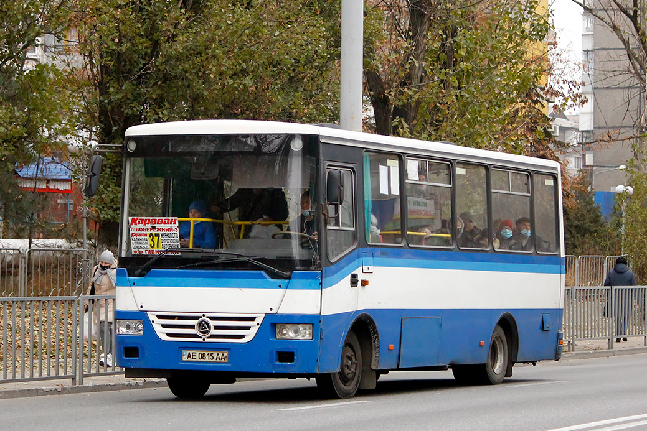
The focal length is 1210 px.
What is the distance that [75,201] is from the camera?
120 feet

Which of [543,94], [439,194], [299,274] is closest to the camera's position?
[299,274]

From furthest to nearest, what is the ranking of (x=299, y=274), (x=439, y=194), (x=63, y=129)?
(x=63, y=129)
(x=439, y=194)
(x=299, y=274)

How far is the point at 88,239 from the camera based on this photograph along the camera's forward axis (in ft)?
101

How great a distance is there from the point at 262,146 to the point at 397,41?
49.4 feet

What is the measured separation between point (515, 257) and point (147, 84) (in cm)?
795

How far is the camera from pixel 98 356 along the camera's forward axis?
16.3 m

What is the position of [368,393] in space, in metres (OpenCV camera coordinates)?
(0.57, 2.25, 15.35)

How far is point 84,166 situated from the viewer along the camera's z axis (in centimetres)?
2319

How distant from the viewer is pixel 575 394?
15089 mm

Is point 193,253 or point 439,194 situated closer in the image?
point 193,253

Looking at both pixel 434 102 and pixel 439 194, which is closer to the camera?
pixel 439 194

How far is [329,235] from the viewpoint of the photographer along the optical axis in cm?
1339

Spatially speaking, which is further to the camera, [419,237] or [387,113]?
[387,113]

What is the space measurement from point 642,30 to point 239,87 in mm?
15275

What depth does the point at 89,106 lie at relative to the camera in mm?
22398

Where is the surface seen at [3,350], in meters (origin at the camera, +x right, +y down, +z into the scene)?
(-3.90, 1.65, 14.73)

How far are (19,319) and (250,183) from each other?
12.1 ft

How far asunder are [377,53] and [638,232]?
10.8 m

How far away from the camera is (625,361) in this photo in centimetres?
2418

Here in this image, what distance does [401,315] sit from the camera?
49.2 ft

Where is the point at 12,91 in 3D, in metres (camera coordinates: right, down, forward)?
(-4.73, -1.89, 18.41)

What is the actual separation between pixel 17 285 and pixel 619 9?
17204 mm
